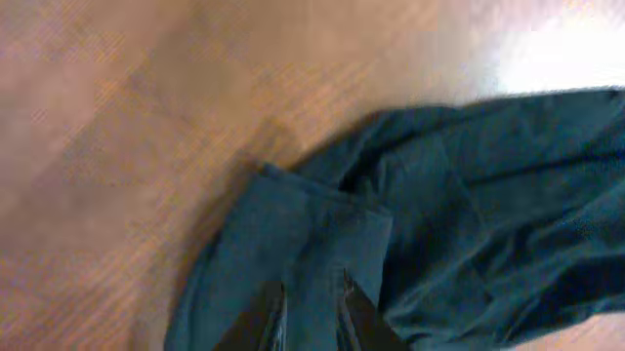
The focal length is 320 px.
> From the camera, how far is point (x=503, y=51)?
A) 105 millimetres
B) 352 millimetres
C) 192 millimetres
C)
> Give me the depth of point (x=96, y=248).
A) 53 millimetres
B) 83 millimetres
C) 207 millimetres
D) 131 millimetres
C)
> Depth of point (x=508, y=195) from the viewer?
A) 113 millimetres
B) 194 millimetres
B)
